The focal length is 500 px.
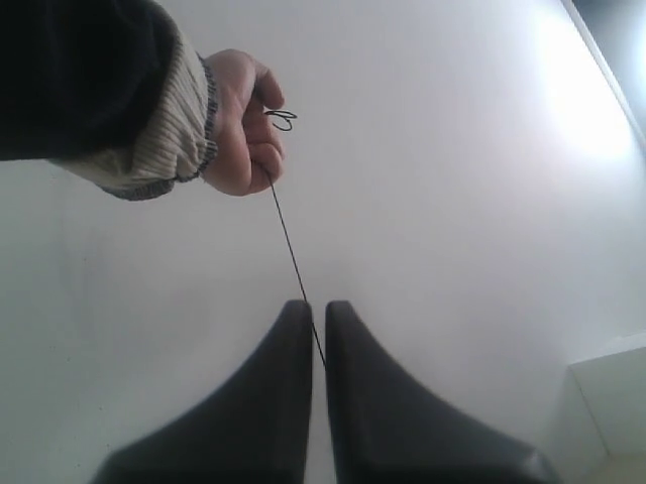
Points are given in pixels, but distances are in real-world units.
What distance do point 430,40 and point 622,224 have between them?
2.988 feet

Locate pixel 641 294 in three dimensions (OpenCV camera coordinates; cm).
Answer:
(100.2, 23.6, 157.1)

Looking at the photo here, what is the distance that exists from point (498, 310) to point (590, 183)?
598mm

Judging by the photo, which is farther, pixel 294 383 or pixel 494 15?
pixel 494 15

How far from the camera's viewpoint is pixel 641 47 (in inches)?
66.09

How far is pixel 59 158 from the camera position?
0.646 ft

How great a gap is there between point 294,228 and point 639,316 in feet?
4.21

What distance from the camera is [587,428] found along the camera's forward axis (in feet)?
4.22

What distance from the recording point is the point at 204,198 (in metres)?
0.75

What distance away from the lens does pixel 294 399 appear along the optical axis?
0.07 m

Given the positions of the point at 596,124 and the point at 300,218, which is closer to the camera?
the point at 300,218

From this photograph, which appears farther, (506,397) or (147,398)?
(506,397)

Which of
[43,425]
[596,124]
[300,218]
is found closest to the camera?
[43,425]

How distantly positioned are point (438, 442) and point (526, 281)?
4.081ft

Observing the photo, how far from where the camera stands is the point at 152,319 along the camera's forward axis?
0.68 metres

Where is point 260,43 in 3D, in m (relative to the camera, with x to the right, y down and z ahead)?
(-0.100, -0.292, 0.827)

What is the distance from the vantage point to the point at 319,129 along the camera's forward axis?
0.87 meters

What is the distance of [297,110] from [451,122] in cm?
41.9

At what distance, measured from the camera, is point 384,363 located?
0.09 m

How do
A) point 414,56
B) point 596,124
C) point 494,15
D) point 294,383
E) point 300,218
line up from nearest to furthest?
point 294,383 < point 300,218 < point 414,56 < point 494,15 < point 596,124

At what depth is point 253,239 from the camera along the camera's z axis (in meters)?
0.78

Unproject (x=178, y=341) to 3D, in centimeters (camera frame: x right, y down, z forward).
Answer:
(-19.9, 17.0, 69.5)
